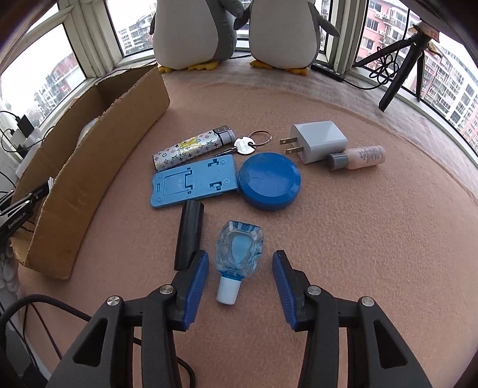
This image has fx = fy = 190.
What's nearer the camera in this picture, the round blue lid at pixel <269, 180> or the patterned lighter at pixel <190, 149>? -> The round blue lid.
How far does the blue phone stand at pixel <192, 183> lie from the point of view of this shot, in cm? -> 15.0 centimeters.
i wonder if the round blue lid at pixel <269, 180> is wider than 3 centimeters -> Yep.
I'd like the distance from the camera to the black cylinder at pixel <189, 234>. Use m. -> 0.123 meters.
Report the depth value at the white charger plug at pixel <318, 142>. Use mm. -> 143 millimeters.
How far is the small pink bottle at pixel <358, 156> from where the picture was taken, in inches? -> 5.6 inches.
